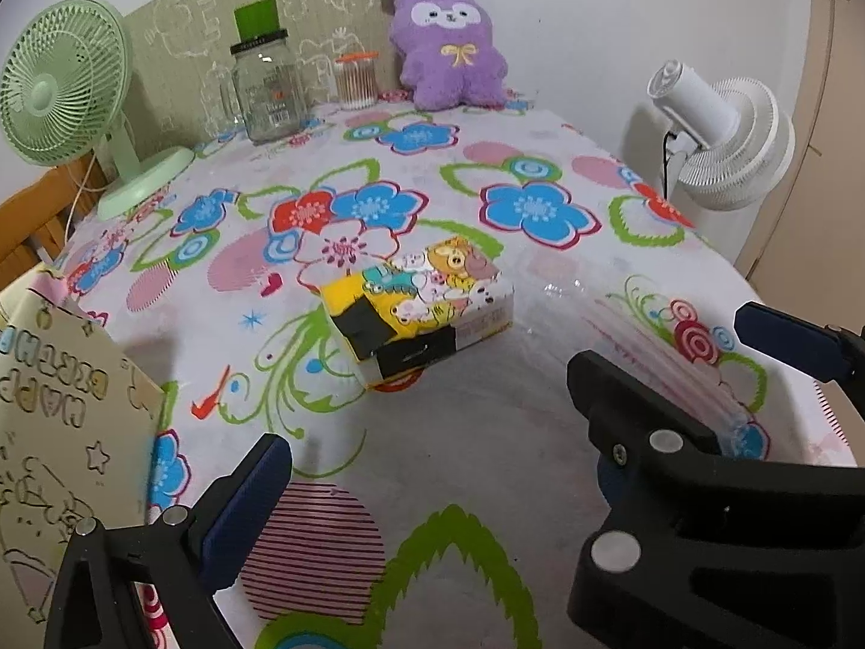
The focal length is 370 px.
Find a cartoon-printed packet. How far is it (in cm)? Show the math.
Position in the image: (400, 314)
Endpoints: (338, 341), (500, 272)
Apparent span = sqrt((500 - 338)**2 + (341 - 272)**2) = 176 px
True span ~ 7.4 cm
Depth = focal length * true span / apparent span = 370 * 7.4 / 176 = 15.6 cm
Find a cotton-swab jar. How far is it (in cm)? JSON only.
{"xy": [356, 83], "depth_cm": 40.3}
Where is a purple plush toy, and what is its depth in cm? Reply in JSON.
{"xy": [439, 29], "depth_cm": 34.3}
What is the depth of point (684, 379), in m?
0.128
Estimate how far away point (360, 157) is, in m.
0.310
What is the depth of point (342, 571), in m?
0.107
